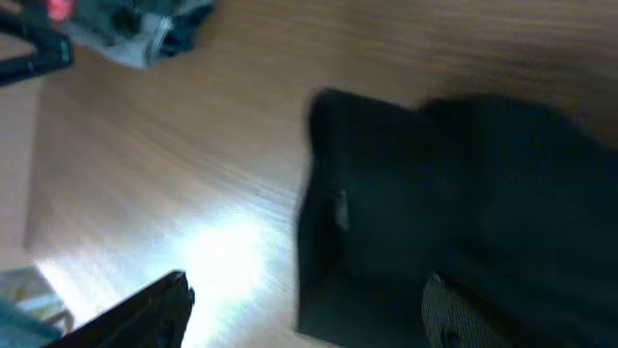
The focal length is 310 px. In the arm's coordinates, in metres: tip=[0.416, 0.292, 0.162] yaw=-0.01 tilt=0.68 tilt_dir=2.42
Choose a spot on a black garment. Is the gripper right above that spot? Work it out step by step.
Black garment: pixel (462, 188)
Spot straight below the gripper: (393, 235)
Offset right in the image ≈ 0.034 m
Offset up in the image ≈ 0.026 m
Image right, in the arm's axes = (cos(yaw), sin(yaw)) = (cos(-0.01), sin(-0.01)) = (1.000, -0.010)
Image up, in the arm's axes = (-sin(yaw), cos(yaw)) = (0.010, 1.000)
Move = offset right · image right + offset up · image up = 0.034 · (1.000, -0.010) + 0.026 · (0.010, 1.000) = (0.034, 0.026) m
New position = tip + move = (0.416, 0.292) + (0.034, 0.026) = (0.450, 0.318) m
Distance to move = √(0.034² + 0.026²) = 0.043 m
Lined up (within 0.02 m)? 0.043 ≥ 0.02, so no
